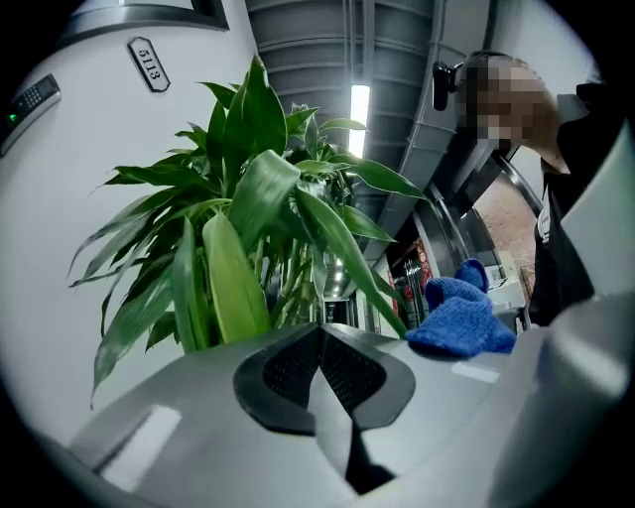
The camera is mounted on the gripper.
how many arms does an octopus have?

Eight arms

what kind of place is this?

It looks like an indoor space with white walls and a dark ribbed ceiling.

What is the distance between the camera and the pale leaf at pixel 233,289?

~8.2 cm.

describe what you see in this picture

A fisheye view of a leafy green plant behind a grey surface with black gripper jaws, with a blue cloth and a person with a blurred face on the right.

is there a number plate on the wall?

Yes, there is.

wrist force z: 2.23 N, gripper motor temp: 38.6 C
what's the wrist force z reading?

2.23 N

